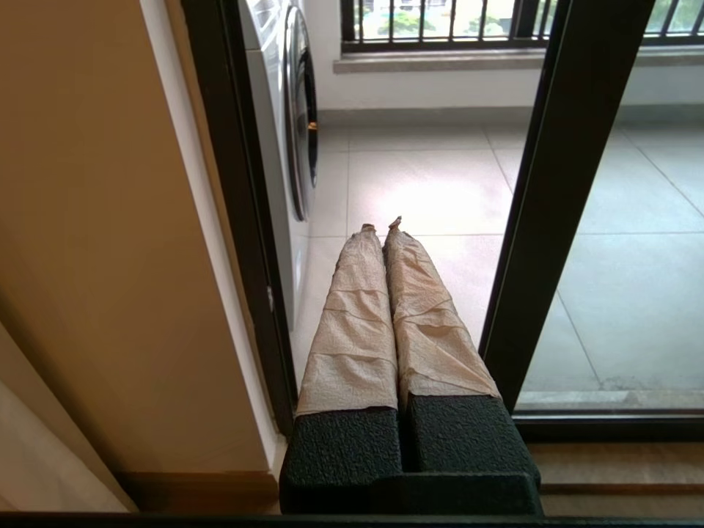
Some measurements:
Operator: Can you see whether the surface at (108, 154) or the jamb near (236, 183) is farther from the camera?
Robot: jamb near (236, 183)
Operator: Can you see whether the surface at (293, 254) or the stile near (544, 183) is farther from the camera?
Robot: surface at (293, 254)
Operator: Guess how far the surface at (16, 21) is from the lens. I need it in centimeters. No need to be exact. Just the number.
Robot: 41
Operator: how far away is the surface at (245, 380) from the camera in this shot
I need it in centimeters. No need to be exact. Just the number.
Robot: 74
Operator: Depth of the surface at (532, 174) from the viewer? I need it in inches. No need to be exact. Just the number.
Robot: 24
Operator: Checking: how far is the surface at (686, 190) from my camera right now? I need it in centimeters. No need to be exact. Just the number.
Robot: 177
